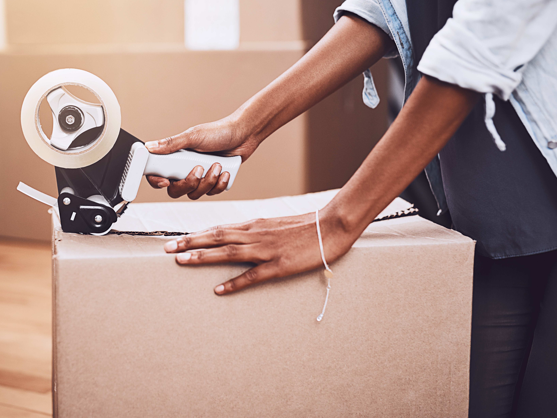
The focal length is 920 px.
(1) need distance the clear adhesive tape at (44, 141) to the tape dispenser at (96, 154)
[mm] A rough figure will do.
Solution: 56 millimeters
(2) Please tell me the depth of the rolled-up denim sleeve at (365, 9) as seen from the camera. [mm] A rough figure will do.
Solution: 1049 millimeters
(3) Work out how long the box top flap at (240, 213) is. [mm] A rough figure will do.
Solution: 463 millimeters
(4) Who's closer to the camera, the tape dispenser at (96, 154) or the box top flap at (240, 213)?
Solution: The tape dispenser
